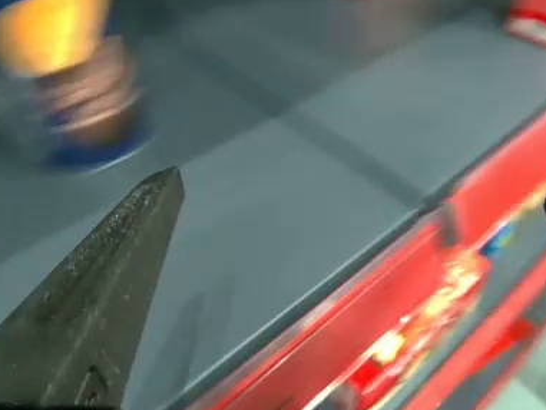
How far does the camera sit from the surface at 40,171, in m? around 0.314 metres
Tell me: the surface at 357,32 or the surface at 70,392, which is nearer the camera? the surface at 70,392
From the camera, how far is the surface at 232,124, in m? around 0.325 metres
Depth of the surface at 330,56 from the viewer, in m? around 0.367 metres
What is the distance between the surface at 340,68 and the surface at 40,171, measured point to point, in m? around 0.218 metres
Distance of the surface at 5,131 from the lens, in m? around 0.344 metres
Find the real distance, not the image one, between the surface at 330,56 and the surface at 357,32. Answer in m. around 0.044 metres
How far from the camera would you say the surface at 340,68 is, in m? around 0.355 metres
